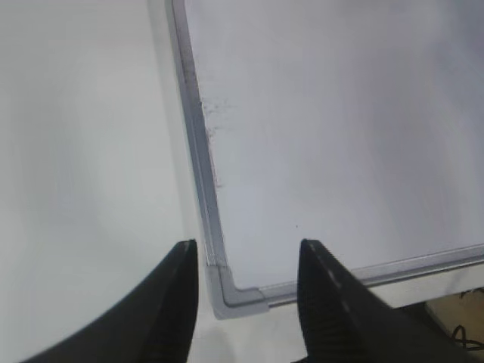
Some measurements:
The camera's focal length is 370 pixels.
How much should the end effector move right or left, up or down, and forward or back to get to the blackboard near column 220, row 290? Answer in a sentence.
To bring the fingertips to the blackboard near column 220, row 290, the gripper must move 0.9 in left, 5.3 in down and 6.2 in forward.
